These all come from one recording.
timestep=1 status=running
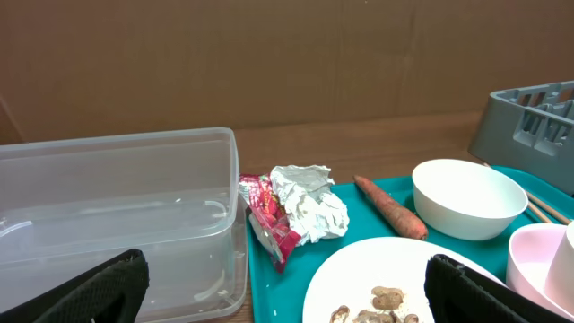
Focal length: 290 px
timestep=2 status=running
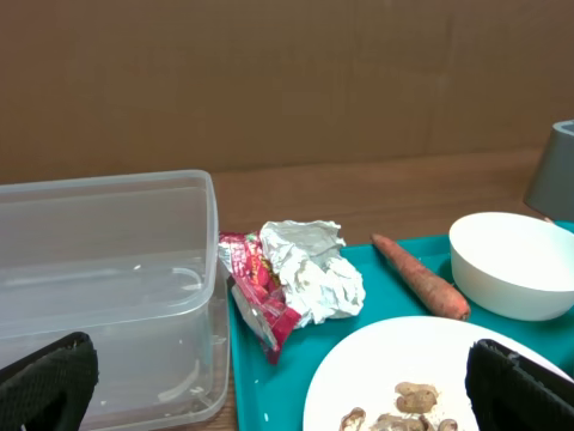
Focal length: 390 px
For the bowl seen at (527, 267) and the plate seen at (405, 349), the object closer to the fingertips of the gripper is the plate.
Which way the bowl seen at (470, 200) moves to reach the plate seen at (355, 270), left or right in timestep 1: left.
